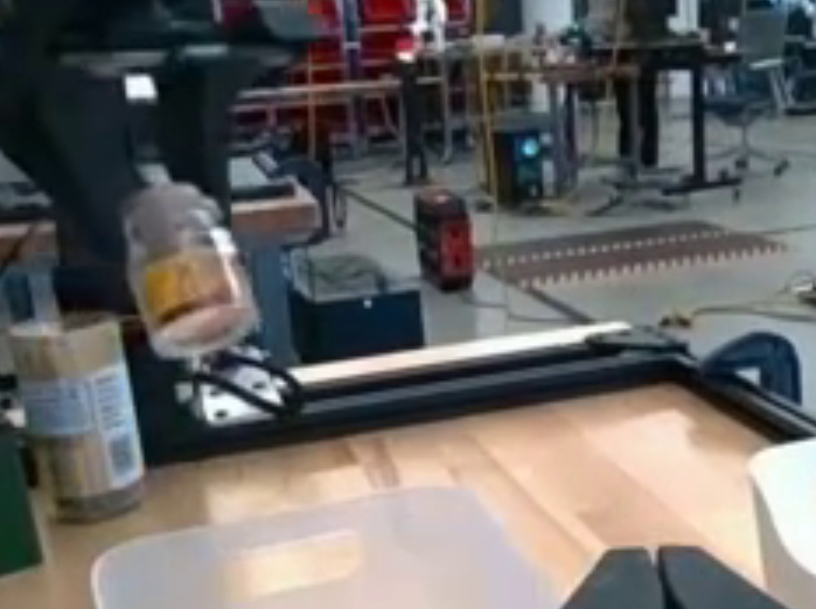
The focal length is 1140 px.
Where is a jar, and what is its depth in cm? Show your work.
Pixel: (187, 271)
Edge pixels: (157, 182), (209, 352)
Size in the image = √((209 − 157)² + (352 − 182)²) = 178 px
Physical size ≈ 6.8 cm
Depth = focal length × physical size ÷ size in the image = 1140 × 6.8 ÷ 178 = 43.6 cm
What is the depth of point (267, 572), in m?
0.44
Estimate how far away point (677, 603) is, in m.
0.09
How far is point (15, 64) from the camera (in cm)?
39.1
